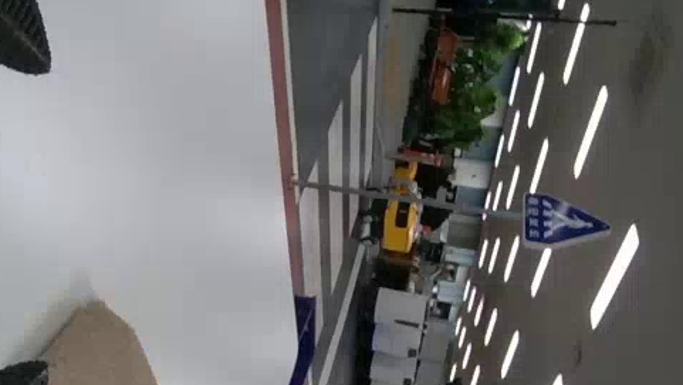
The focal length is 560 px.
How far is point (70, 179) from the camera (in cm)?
34.4
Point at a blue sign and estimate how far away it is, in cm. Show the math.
Location: (553, 222)
Endpoints: (523, 220), (602, 220)
Size in the image = 602 - 523 = 79 px
True size ≈ 46.4 cm
Distance = focal length * true size / size in the image = 560 * 46.4 / 79 = 328.9 cm
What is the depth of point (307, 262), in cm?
483.5
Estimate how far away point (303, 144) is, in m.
4.131
